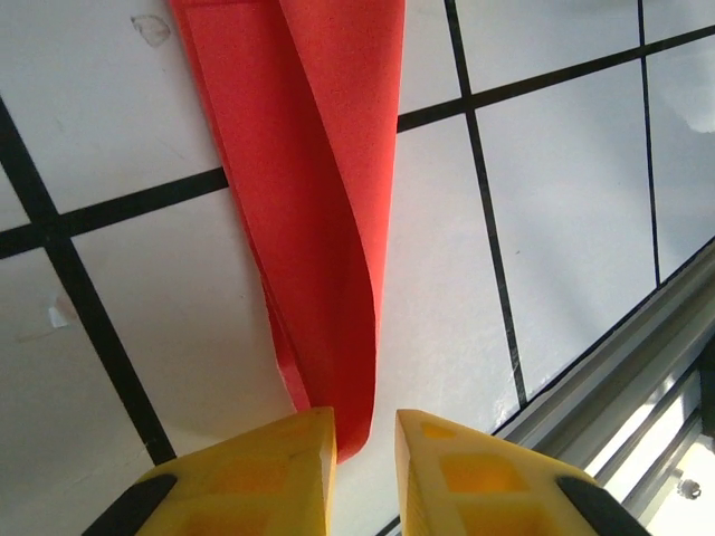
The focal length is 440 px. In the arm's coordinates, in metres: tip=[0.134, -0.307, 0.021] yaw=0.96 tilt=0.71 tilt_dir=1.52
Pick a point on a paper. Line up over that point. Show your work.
Paper: at (324, 223)
Where the gripper would land: (348, 422)
Gap right in the image ≈ -0.006 m
Gap up in the image ≈ 0.043 m
Image right, in the arm's axes = (cos(yaw), sin(yaw)) = (cos(0.96), sin(0.96)) = (0.574, 0.819)
Image up, in the arm's axes = (-sin(yaw), cos(yaw)) = (-0.819, 0.574)
Move = gap right * image right + gap up * image up = -0.006 * (0.574, 0.819) + 0.043 * (-0.819, 0.574) = (-0.039, 0.020) m
Target = tip + move = (0.134, -0.307) + (-0.039, 0.020) = (0.095, -0.287) m
Length of the move = sqrt((-0.039)^2 + 0.020^2) = 0.044 m
Lined up already (within 0.02 m)? 0.044 >= 0.02, so no
